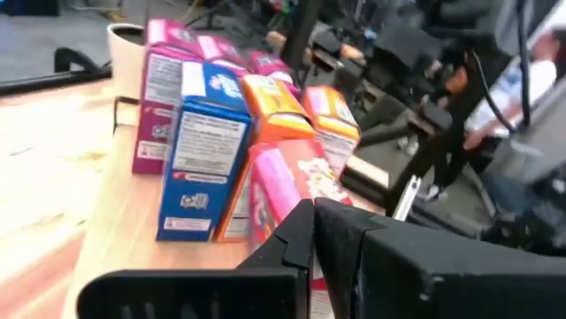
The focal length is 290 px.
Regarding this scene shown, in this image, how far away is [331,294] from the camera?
0.264 feet

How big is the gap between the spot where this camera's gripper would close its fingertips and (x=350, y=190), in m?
0.600

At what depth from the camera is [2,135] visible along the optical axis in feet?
1.449

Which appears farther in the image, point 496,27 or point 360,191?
point 360,191

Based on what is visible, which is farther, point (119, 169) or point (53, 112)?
point (53, 112)

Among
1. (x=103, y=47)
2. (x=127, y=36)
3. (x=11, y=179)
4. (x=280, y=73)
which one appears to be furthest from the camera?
(x=103, y=47)

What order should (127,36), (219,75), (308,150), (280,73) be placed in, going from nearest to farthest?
(308,150)
(219,75)
(280,73)
(127,36)

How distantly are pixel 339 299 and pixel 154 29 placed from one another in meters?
0.240

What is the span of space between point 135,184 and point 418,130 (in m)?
0.318

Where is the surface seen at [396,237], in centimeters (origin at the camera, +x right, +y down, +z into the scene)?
(2.3, 1.5, 5.9)

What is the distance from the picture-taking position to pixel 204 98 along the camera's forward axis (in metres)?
0.168

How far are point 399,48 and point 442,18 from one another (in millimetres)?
73

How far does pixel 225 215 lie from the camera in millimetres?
219

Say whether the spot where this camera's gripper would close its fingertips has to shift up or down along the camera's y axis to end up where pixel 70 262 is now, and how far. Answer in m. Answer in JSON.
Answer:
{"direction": "down", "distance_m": 0.098}

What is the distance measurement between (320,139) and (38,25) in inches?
131.75

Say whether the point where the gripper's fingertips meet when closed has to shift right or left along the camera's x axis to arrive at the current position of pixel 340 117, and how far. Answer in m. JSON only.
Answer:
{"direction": "right", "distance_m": 0.032}

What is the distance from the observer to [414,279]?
1.38 inches

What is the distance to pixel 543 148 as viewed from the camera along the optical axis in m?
2.530

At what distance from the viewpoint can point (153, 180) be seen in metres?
0.270

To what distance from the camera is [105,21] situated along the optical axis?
316.3 cm

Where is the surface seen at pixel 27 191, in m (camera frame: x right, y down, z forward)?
(-0.349, 0.040, 0.384)

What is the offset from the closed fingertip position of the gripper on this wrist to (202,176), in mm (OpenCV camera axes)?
(-65, -10, 80)

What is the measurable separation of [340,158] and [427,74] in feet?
0.549

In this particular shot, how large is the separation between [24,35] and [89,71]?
2.394 m

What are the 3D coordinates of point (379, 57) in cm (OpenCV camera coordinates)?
(10.6, -11.8, 31.9)

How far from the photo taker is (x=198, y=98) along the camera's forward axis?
16.5 centimetres

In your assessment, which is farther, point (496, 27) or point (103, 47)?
point (103, 47)
